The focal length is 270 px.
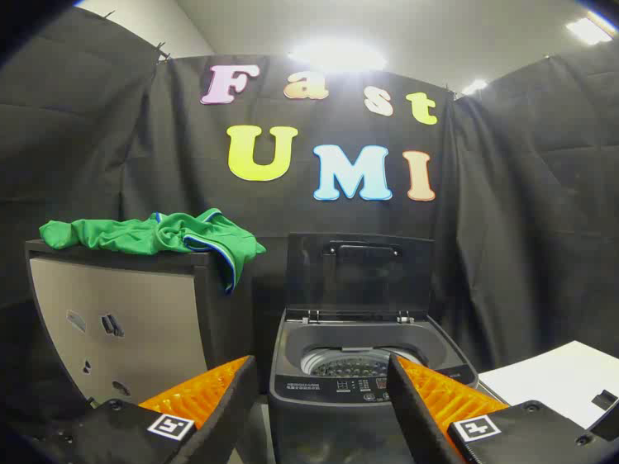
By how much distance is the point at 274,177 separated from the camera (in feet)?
3.83

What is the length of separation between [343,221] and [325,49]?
1.25m

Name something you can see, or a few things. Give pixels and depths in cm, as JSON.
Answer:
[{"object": "green garment", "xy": [158, 235], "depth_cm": 28.7}, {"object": "dark cabinet", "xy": [124, 321], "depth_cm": 28.2}, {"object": "washing machine", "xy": [347, 409], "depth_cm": 30.0}]

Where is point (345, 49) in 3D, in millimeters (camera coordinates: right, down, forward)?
(200, -1387, 1329)

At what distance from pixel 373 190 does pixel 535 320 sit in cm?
97.5

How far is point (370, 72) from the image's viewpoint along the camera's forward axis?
1.26m

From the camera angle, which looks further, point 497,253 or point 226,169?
point 226,169

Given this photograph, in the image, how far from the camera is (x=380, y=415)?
0.29 m

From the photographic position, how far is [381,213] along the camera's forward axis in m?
1.20

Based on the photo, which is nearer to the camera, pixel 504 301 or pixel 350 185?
pixel 504 301

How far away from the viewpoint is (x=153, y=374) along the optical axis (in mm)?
282

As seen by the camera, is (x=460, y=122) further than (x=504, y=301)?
Yes

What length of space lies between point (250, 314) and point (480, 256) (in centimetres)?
98.1

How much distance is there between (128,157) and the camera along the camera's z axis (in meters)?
0.96

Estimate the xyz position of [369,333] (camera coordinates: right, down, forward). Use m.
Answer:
(0.144, 0.283, 0.590)

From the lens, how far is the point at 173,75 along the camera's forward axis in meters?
1.01

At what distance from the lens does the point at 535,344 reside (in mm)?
647

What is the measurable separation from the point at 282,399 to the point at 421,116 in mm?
1536
